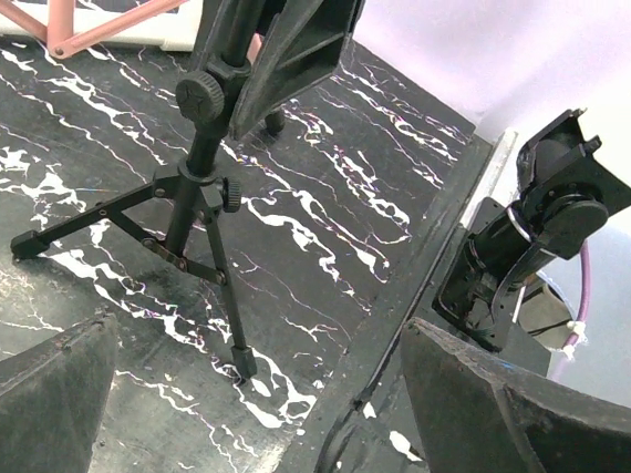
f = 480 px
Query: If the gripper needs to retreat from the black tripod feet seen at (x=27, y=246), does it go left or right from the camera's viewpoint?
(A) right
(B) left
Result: A
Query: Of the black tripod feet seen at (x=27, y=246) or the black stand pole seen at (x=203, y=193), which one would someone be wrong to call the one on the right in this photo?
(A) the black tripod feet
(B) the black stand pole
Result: A
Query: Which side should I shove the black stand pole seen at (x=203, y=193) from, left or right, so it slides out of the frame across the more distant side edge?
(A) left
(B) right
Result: A
